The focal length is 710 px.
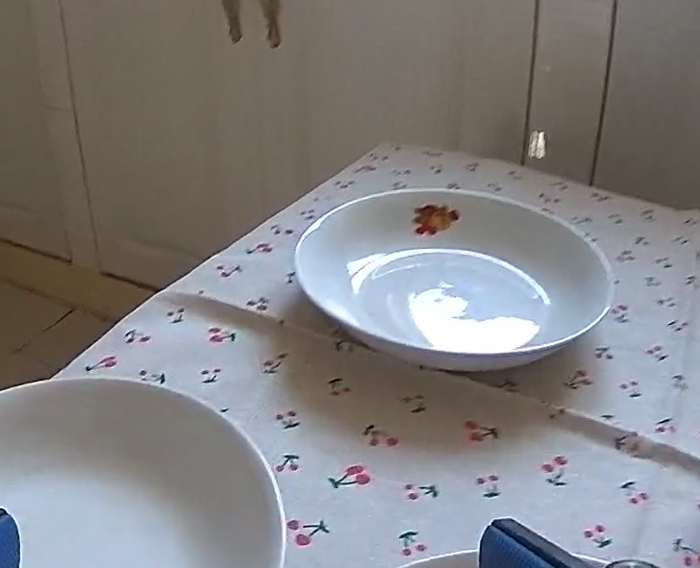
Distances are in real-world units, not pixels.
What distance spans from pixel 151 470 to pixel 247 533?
0.061 m

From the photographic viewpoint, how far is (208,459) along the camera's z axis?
0.892 feet

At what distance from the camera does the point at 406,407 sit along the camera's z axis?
338mm

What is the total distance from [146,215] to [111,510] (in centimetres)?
95.4

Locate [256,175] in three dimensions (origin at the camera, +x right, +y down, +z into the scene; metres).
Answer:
(-0.133, -0.157, 1.022)

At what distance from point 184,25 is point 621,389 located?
820 mm

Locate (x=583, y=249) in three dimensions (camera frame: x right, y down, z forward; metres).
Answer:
(0.140, -0.022, 0.414)

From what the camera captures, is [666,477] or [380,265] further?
[380,265]

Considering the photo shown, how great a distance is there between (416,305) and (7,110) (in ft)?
3.578

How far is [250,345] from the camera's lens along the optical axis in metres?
0.378

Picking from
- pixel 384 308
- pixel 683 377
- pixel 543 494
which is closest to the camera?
pixel 543 494

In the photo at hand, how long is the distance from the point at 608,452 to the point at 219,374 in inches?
7.65

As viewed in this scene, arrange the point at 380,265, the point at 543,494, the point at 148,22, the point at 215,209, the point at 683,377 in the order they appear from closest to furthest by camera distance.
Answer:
1. the point at 543,494
2. the point at 683,377
3. the point at 380,265
4. the point at 148,22
5. the point at 215,209

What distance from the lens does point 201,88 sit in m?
0.992

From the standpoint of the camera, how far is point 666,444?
31.2cm

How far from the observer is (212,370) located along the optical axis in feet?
1.175

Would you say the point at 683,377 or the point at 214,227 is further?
the point at 214,227

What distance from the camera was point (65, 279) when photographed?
1346 millimetres

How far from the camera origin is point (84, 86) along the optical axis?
3.575ft

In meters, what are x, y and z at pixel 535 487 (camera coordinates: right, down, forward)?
(0.081, 0.086, 0.293)

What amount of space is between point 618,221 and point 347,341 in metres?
0.257

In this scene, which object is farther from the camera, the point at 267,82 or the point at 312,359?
the point at 267,82

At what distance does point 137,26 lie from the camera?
98.6 cm
